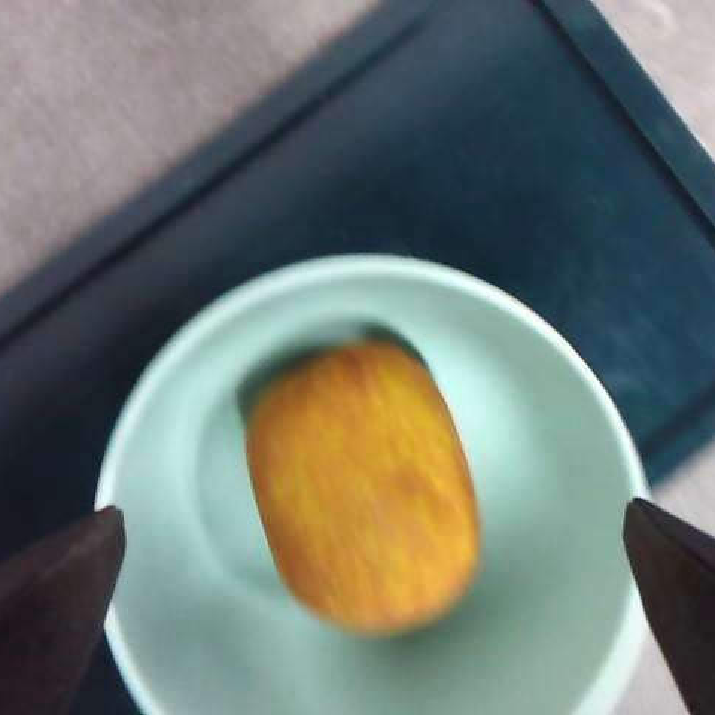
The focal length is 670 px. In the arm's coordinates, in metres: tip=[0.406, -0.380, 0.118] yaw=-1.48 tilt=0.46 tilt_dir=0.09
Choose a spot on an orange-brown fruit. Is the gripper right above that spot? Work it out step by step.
Orange-brown fruit: at (364, 498)
Going straight down, the gripper lands at: (382, 499)
Error right in the image: about -0.005 m
Error up in the image: about 0.000 m
Image right, in the arm's axes = (cos(yaw), sin(yaw)) = (cos(-1.48), sin(-1.48)) = (0.091, -0.996)
Image up, in the arm's axes = (-sin(yaw), cos(yaw)) = (0.996, 0.091)
Move = error right * image right + error up * image up = -0.005 * (0.091, -0.996) + 0.000 * (0.996, 0.091) = (0.000, 0.005) m
New position = tip + move = (0.406, -0.380) + (0.000, 0.005) = (0.406, -0.375) m
Length of the move = sqrt(0.000^2 + 0.005^2) = 0.005 m
Lined up (within 0.02 m)? 0.005 < 0.02, so yes
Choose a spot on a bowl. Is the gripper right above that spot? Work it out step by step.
Bowl: at (209, 633)
Going straight down, the gripper lands at: (382, 499)
Error right in the image: about -0.045 m
Error up in the image: about -0.036 m
Image right, in the arm's axes = (cos(yaw), sin(yaw)) = (cos(-1.48), sin(-1.48)) = (0.091, -0.996)
Image up, in the arm's axes = (-sin(yaw), cos(yaw)) = (0.996, 0.091)
Move = error right * image right + error up * image up = -0.045 * (0.091, -0.996) + (-0.036) * (0.996, 0.091) = (-0.040, 0.042) m
New position = tip + move = (0.406, -0.380) + (-0.040, 0.042) = (0.366, -0.338) m
Length of the move = sqrt((-0.040)^2 + 0.042^2) = 0.058 m
Lined up (within 0.02 m)? 0.058 >= 0.02, so no
